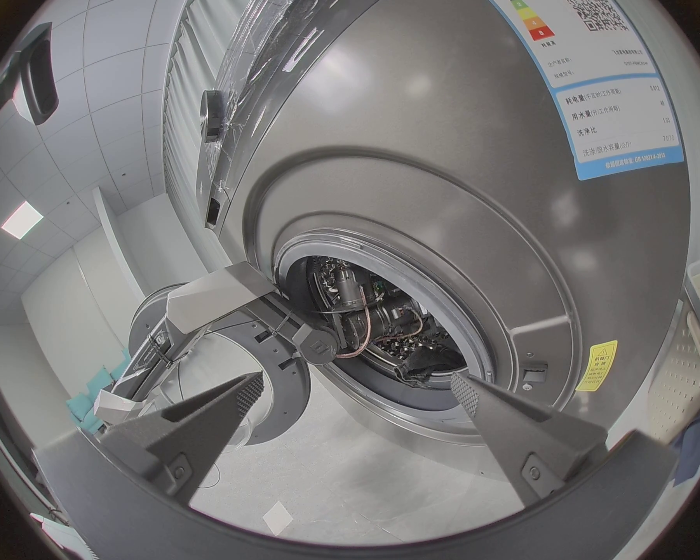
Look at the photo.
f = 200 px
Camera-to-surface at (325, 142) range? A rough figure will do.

about 112 mm

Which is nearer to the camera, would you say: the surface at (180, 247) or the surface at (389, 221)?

the surface at (389, 221)

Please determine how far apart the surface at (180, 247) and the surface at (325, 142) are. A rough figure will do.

about 4374 mm

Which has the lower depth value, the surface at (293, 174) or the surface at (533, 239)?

the surface at (533, 239)

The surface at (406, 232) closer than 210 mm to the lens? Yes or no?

yes

